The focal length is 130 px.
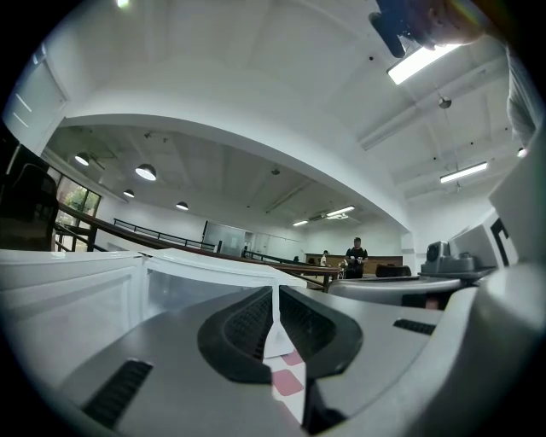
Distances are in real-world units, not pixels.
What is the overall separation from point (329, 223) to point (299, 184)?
284.2cm

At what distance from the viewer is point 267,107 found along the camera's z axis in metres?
1.41

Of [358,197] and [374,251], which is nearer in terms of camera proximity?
[358,197]

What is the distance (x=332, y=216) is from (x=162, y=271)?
493.4 centimetres

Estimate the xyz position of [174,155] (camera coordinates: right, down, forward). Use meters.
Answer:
(-3.201, -2.105, 3.260)

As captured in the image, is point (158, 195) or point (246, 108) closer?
point (246, 108)

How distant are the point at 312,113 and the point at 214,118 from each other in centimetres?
159.2

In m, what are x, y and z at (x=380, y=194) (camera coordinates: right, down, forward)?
(2.162, -0.552, 2.153)

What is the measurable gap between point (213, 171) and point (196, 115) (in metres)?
3.38

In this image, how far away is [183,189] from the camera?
5.24 metres

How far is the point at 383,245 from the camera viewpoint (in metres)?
3.70

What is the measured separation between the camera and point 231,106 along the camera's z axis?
3.966 feet

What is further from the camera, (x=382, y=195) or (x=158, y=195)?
(x=158, y=195)

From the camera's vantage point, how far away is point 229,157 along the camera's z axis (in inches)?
132.18

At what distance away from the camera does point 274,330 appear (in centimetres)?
29.2

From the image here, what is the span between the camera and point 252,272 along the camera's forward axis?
339 mm

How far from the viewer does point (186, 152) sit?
315.1cm

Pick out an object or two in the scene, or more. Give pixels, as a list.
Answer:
- door (95,290)
